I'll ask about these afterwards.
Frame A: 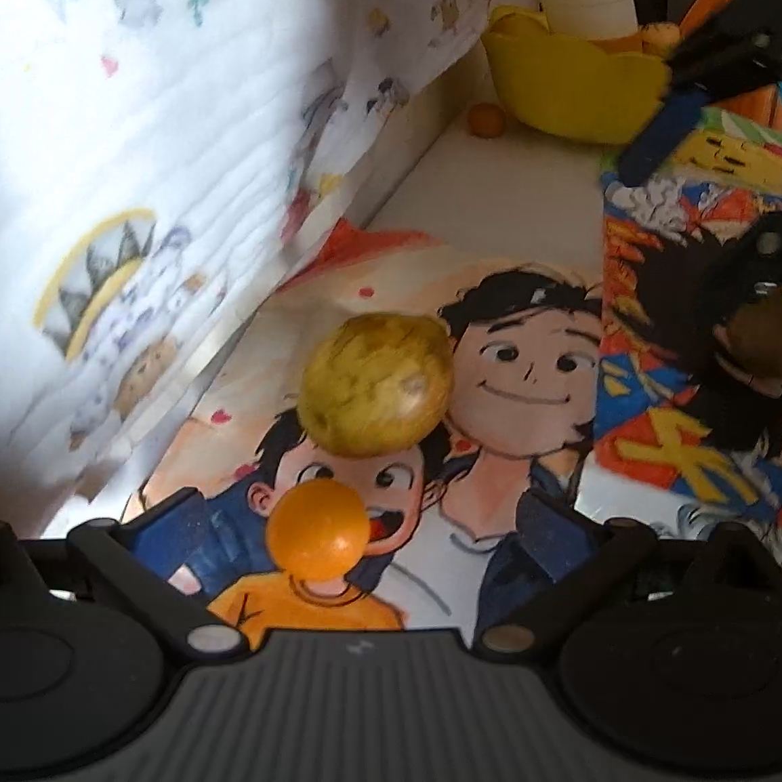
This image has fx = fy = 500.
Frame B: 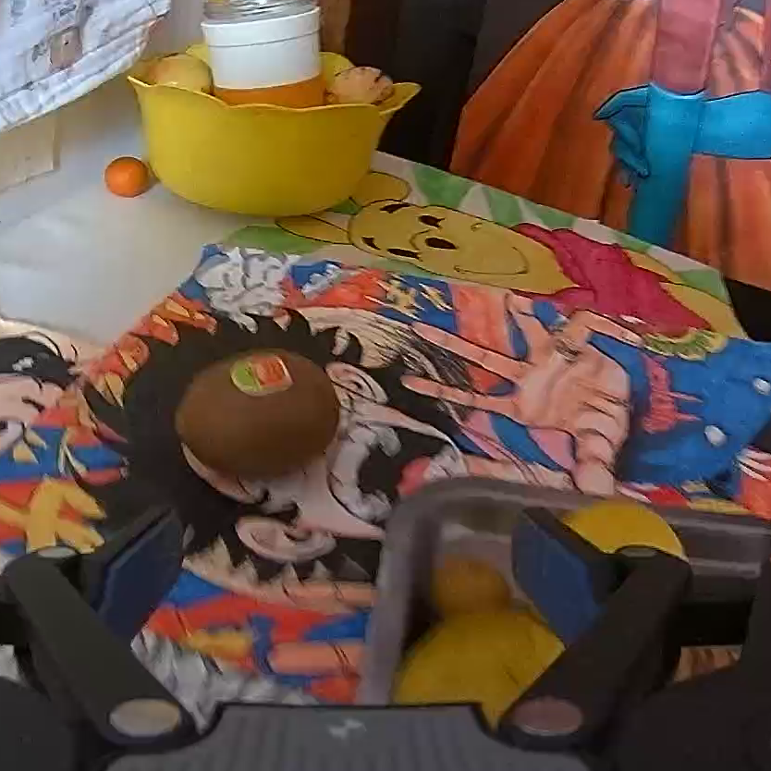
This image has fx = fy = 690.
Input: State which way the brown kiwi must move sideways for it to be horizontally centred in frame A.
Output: Left.
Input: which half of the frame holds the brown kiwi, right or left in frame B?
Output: Left.
